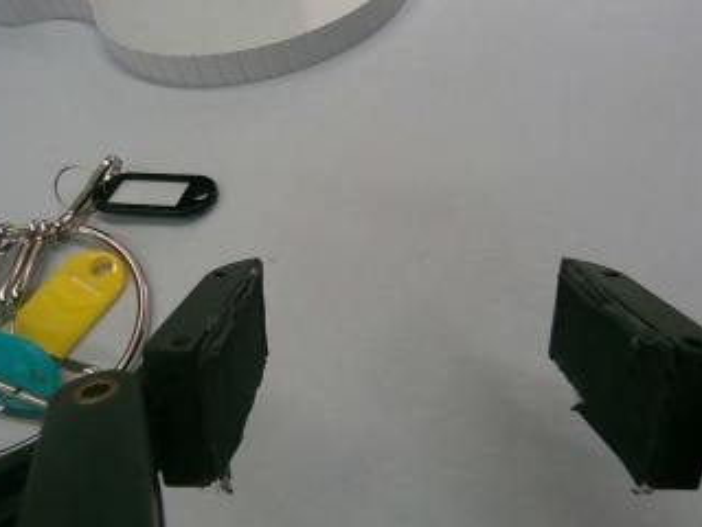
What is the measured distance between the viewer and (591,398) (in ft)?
0.27

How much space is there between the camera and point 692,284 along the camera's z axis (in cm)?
13.0

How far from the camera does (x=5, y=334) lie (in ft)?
0.44

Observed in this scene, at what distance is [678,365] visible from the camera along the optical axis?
0.06 meters

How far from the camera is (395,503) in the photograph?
111 millimetres

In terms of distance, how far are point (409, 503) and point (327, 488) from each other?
2.0 cm

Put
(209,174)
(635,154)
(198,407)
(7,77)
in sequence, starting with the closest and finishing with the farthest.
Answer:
(198,407) → (635,154) → (209,174) → (7,77)

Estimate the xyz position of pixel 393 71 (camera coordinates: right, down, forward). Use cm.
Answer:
(1.9, -8.3, 20.5)

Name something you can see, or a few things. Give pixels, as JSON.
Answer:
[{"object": "key ring", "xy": [34, 317]}]

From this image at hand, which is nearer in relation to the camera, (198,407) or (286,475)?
(198,407)

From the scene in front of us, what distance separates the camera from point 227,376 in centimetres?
7.4

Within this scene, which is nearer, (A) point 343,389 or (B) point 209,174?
(A) point 343,389

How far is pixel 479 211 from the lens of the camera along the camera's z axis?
15.5 cm

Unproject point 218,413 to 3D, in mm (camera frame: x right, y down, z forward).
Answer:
(-19, 22, 70)

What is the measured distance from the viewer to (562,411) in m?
0.12

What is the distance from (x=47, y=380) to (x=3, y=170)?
12.1cm

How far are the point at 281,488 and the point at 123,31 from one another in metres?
0.22

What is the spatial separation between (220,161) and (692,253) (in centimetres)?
16.4
